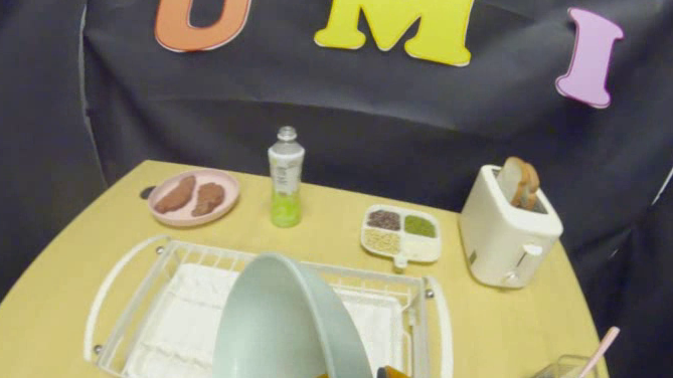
Could you check which is nearer to the camera, pixel (447,56) or pixel (145,163)?
a. pixel (145,163)
b. pixel (447,56)
b. pixel (447,56)
which one is more distant pixel (498,292) or the dish rack seen at (156,328)
a. the dish rack seen at (156,328)
b. pixel (498,292)
b. pixel (498,292)
Is pixel (531,50) nearer the camera than pixel (616,294), or is it the reverse?
a. pixel (616,294)
b. pixel (531,50)
b. pixel (531,50)
Is the separation between pixel (599,304) and the camera under 50 cm?
a. No
b. Yes
a. No
how far away is pixel (539,43) from the dish rack seen at (156,328)
a. 211 cm
b. 47 cm
c. 99 cm
c. 99 cm
What's the depth of pixel (539,43) in this frame?
a. 58 cm
b. 107 cm
a. 58 cm
Can you measure pixel (145,163) to pixel (599,304)?
a. 327 cm
b. 158 cm
b. 158 cm
